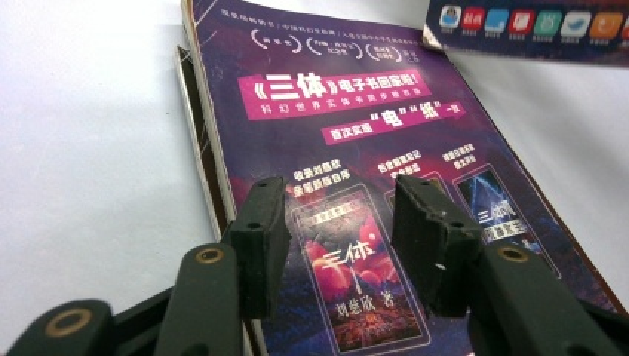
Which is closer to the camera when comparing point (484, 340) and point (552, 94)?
point (484, 340)

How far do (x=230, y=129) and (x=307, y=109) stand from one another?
0.044 meters

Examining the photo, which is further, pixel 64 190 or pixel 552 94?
pixel 552 94

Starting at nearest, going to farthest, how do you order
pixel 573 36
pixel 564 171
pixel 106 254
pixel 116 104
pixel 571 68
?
pixel 106 254 < pixel 116 104 < pixel 573 36 < pixel 564 171 < pixel 571 68

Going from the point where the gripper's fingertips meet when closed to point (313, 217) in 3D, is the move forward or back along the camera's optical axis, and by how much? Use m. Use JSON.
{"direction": "forward", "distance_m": 0.024}

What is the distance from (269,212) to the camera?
0.079 meters

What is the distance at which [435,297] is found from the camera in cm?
7.7

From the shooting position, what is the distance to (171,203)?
0.130 m

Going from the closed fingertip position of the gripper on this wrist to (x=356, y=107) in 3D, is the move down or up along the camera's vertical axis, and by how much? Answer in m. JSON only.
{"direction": "up", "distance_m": 0.047}

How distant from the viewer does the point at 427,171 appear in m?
0.176

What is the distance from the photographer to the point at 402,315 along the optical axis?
131 millimetres

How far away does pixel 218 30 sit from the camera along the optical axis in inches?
6.41

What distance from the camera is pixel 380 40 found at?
22.1cm

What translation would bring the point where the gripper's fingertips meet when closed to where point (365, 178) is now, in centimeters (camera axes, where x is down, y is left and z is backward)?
(-0.7, -1.5, -4.5)

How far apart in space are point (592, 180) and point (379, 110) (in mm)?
212

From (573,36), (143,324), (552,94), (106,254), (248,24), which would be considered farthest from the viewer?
(552,94)

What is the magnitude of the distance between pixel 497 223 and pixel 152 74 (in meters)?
0.195

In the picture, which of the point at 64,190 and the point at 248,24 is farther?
the point at 248,24

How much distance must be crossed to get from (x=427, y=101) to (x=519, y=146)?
0.096 m

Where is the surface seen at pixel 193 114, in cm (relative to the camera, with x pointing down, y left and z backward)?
(-2.8, 5.3, -14.2)

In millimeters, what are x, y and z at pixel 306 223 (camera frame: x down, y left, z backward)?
(19, 3, -135)

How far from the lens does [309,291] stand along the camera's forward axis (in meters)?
0.122

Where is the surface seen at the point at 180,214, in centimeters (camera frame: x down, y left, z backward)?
(1.5, 5.4, -13.0)

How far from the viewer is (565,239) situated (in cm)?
18.8

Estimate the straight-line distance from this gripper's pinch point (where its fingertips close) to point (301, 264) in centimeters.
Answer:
3.2

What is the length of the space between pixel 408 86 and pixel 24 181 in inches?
7.81

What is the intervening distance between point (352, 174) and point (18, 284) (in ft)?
0.424
